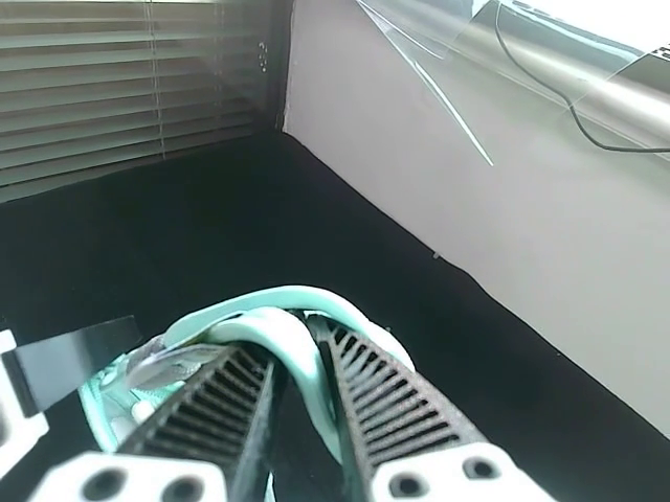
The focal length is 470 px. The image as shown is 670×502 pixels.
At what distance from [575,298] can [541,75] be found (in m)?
0.218

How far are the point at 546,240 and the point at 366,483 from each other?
0.441 metres

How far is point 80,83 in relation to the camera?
0.564 m

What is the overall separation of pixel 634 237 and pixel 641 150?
99 millimetres

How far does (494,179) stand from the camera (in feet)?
1.610

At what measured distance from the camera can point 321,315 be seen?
12.9cm

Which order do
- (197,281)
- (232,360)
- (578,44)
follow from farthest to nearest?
1. (197,281)
2. (578,44)
3. (232,360)

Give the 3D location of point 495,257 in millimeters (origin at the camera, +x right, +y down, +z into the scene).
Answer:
(165, 8, 528)

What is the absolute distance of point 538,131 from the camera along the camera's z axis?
17.00 inches

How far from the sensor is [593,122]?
366 millimetres

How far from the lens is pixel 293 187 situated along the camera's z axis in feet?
2.223

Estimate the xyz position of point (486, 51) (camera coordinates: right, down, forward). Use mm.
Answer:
(120, -173, 411)

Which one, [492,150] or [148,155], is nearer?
[492,150]

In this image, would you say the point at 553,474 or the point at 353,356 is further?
the point at 553,474

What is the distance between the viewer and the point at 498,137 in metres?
0.468

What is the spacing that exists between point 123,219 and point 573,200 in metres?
0.494

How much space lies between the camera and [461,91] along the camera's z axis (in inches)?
19.07
